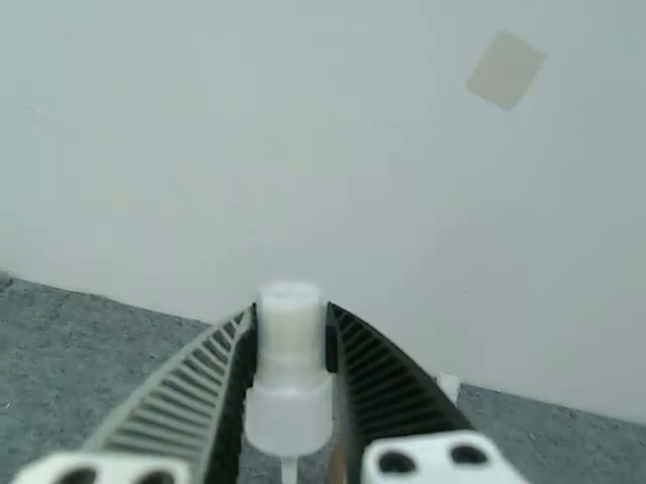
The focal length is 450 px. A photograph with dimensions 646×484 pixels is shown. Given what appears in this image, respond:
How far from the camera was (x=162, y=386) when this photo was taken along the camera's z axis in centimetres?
9.2

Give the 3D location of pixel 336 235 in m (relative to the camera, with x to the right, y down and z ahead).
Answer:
(0.016, -0.009, 0.502)

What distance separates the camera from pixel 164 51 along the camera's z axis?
40.5cm

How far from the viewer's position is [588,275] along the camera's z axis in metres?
0.561

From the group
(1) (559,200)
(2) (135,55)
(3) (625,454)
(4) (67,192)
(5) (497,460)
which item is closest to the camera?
(5) (497,460)

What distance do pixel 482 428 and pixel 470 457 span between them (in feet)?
1.760

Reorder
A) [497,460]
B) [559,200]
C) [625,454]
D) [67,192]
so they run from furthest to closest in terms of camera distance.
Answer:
[625,454]
[559,200]
[67,192]
[497,460]

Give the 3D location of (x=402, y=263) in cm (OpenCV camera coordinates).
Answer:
(9.3, 2.3, 52.9)

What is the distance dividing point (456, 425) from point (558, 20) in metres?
0.460

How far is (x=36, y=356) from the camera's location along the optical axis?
0.410 meters

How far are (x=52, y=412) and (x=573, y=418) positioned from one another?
2.066ft

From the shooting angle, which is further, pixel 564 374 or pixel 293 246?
pixel 564 374

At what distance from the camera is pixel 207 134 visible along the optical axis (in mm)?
440

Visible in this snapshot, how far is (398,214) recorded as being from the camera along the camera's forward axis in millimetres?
498

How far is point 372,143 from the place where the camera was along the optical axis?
0.459 m

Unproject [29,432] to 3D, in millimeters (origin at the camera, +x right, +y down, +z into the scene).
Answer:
(-223, 144, 347)

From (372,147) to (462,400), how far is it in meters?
0.346

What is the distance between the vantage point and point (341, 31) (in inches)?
16.14

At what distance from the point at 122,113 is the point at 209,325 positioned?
248mm

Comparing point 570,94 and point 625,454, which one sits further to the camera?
point 625,454

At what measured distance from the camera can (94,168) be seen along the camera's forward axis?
17.53 inches

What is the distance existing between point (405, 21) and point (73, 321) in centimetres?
43.1
